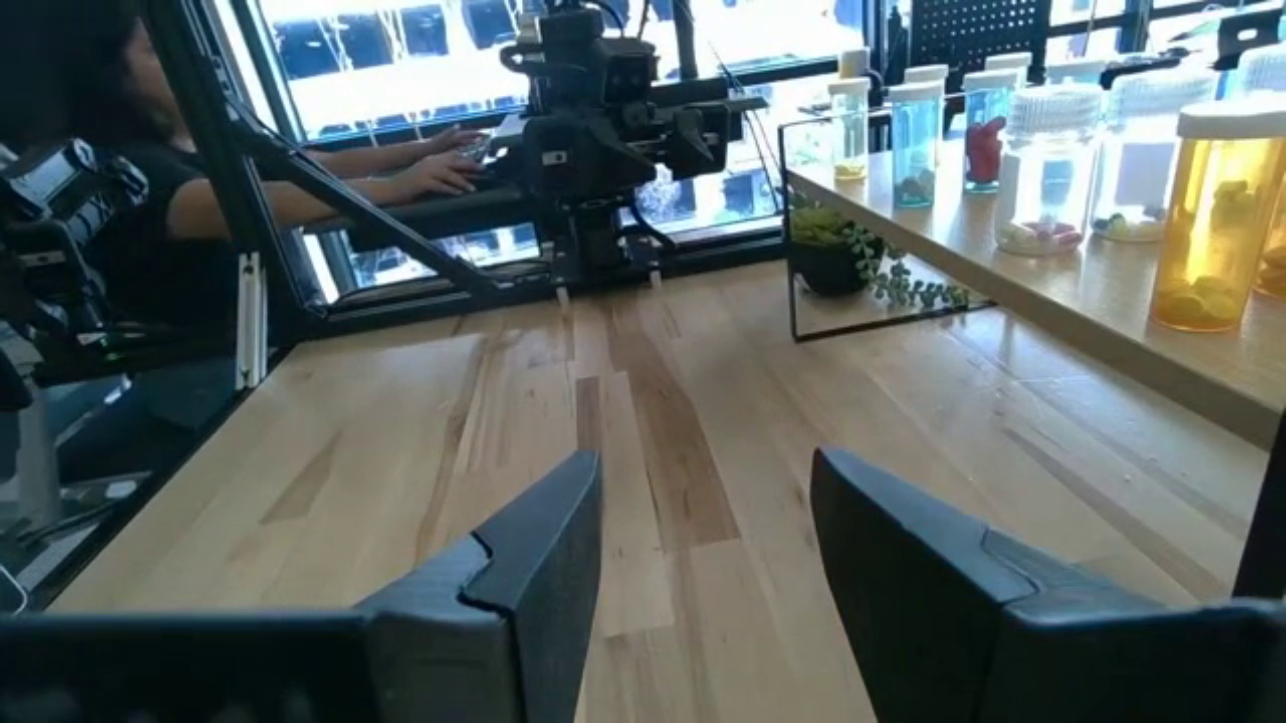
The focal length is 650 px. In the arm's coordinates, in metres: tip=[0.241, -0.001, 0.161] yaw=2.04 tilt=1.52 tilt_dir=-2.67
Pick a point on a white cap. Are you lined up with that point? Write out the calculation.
White cap: pixel (1238, 119)
Going straight down, the gripper lands: below the picture
Gap right in the picture ≈ 0.144 m
Gap up in the picture ≈ 0.083 m
Picture right, in the arm's axes = (cos(yaw), sin(yaw)) = (cos(2.04), sin(2.04)) = (-0.452, 0.892)
Picture up, in the arm's axes = (-sin(yaw), cos(yaw)) = (-0.892, -0.452)
Move = gap right × picture right + gap up × picture up = 0.144 × (-0.452, 0.892) + 0.083 × (-0.892, -0.452) = (-0.139, 0.091) m
Goal = tip + move = (0.241, -0.001) + (-0.139, 0.091) = (0.102, 0.090) m
Length of the move = √((-0.139)² + 0.091²) = 0.166 m
Lined up (within 0.02 m)? 0.166 ≥ 0.02, so no
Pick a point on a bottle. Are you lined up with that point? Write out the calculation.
Bottle: pixel (1150, 97)
Going straight down, the gripper lands: below the picture
Gap right in the picture ≈ 0.179 m
Gap up in the picture ≈ 0.168 m
Picture right, in the arm's axes = (cos(yaw), sin(yaw)) = (cos(2.04), sin(2.04)) = (-0.452, 0.892)
Picture up, in the arm's axes = (-sin(yaw), cos(yaw)) = (-0.892, -0.452)
Move = gap right × picture right + gap up × picture up = 0.179 × (-0.452, 0.892) + 0.168 × (-0.892, -0.452) = (-0.231, 0.084) m
Goal = tip + move = (0.241, -0.001) + (-0.231, 0.084) = (0.010, 0.083) m
Length of the move = √((-0.231)² + 0.084²) = 0.246 m
Lined up (within 0.02 m)? 0.246 ≥ 0.02, so no
